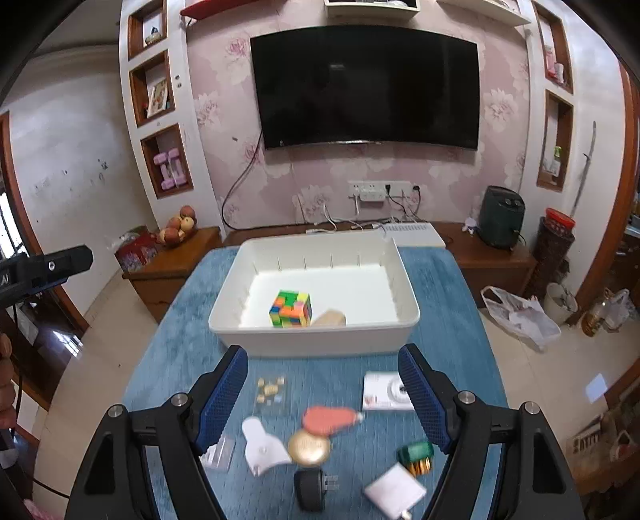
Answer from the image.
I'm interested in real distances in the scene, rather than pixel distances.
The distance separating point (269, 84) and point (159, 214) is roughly 95.3 cm.
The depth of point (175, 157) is 103.6 cm.
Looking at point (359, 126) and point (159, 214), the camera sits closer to point (359, 126).
